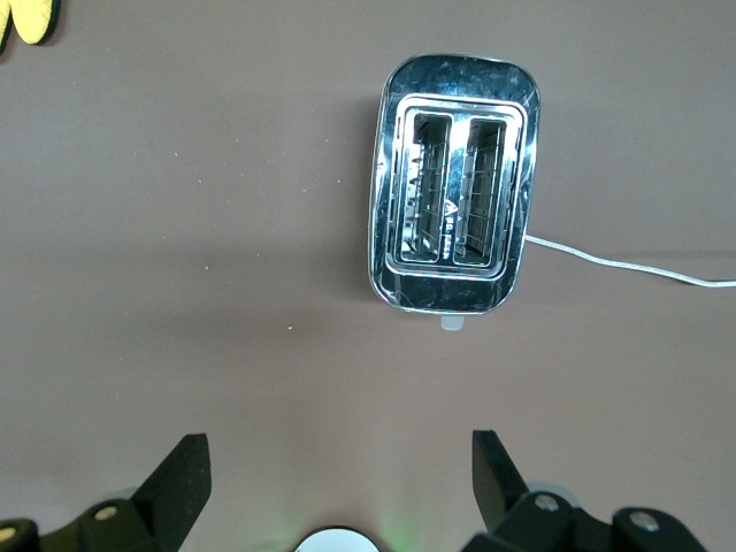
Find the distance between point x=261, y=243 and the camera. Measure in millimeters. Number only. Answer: 610
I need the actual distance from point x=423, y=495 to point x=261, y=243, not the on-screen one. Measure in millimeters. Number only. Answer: 456
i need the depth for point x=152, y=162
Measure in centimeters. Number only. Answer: 58.9
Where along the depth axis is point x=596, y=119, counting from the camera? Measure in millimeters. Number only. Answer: 578
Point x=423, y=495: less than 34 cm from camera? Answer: no
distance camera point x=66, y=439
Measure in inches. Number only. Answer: 26.3
